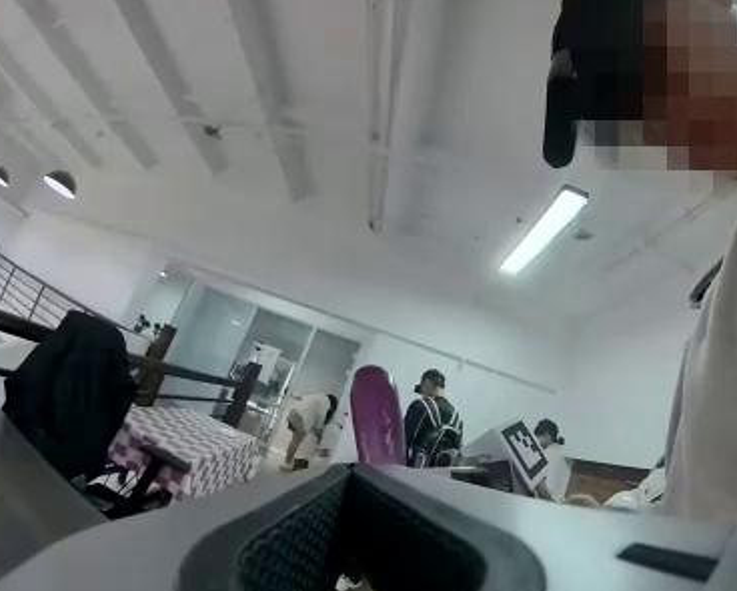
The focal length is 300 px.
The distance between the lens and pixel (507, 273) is 2653 millimetres.
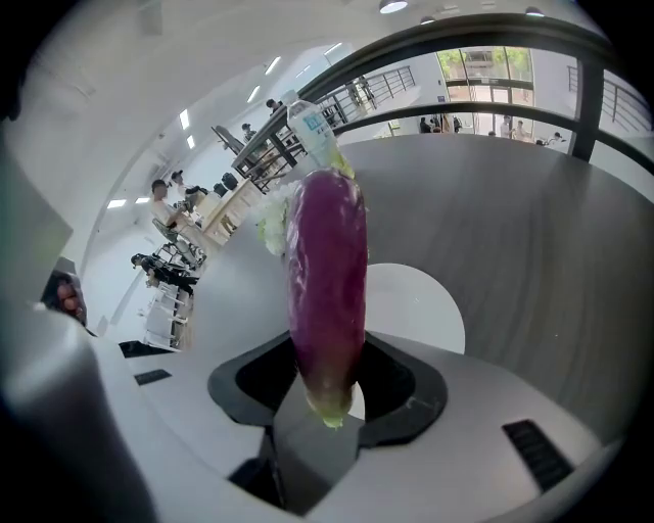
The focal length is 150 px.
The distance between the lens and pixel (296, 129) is 221 millimetres.
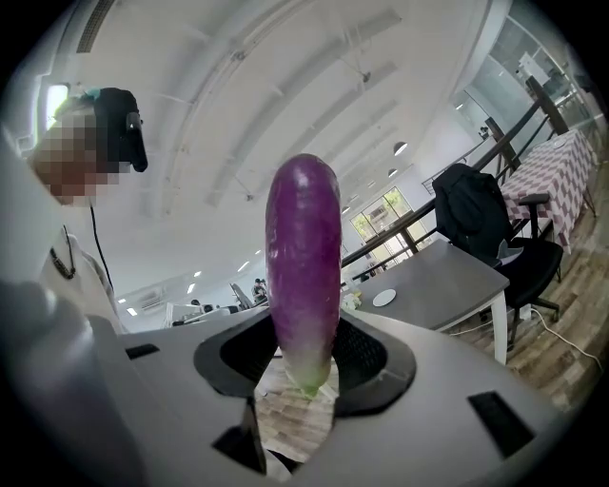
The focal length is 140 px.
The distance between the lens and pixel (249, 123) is 2007 millimetres.
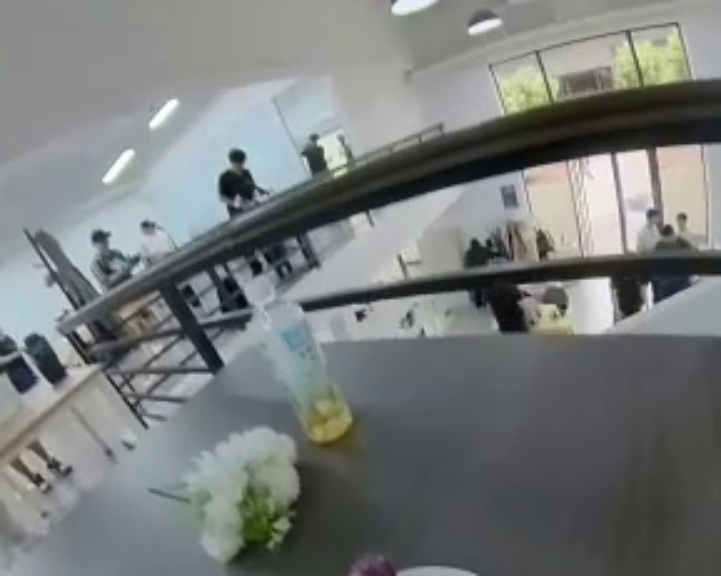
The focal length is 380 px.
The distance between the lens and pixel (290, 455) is 382 millimetres.
